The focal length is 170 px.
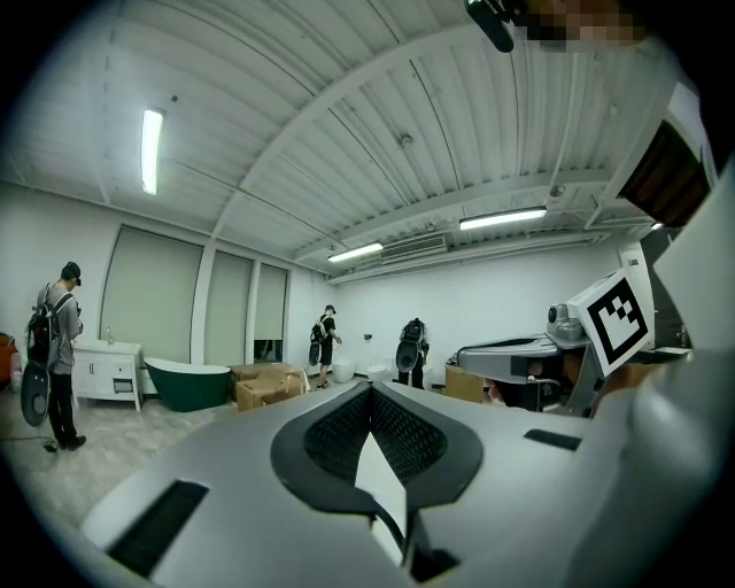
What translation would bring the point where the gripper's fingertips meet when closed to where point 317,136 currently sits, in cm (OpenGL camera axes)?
(-47.4, 151.8, -112.9)

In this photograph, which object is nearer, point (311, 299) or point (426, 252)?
point (426, 252)

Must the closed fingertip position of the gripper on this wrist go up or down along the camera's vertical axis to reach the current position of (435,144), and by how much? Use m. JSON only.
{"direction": "up", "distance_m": 1.528}

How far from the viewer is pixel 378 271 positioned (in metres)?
3.727

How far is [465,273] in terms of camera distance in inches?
127.03

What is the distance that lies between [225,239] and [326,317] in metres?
2.398

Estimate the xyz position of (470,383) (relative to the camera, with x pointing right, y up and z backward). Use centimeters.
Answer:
(150.1, -130.9, -216.7)

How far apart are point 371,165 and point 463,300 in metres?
2.845

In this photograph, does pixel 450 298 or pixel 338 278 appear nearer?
pixel 450 298

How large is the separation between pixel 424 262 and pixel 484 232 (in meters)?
1.302

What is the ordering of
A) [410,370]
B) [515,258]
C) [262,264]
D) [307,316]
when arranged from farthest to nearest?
[307,316] > [262,264] > [515,258] > [410,370]

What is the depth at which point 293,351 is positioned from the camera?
364.9cm

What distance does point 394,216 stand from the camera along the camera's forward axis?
2.365 meters

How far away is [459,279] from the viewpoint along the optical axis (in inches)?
128.82

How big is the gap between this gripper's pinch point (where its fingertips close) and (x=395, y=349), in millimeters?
3853

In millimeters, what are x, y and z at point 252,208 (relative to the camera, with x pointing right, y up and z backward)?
(-1721, 1275, -2141)

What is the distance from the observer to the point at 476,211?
227.5 centimetres

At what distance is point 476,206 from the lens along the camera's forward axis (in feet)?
7.067

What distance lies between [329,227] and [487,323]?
3.387m

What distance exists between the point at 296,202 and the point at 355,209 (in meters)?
0.841

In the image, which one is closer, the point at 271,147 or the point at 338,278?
the point at 271,147

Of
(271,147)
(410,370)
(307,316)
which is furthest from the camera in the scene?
(307,316)

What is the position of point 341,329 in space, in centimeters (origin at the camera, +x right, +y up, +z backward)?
(-70.9, -94.4, -457.9)

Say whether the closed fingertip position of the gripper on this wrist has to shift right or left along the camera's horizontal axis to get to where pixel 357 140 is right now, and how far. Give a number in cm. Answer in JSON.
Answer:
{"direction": "left", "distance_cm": 10.5}

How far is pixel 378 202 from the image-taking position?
2.245 meters

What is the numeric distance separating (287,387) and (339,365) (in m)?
1.920

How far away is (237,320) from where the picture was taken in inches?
110.89
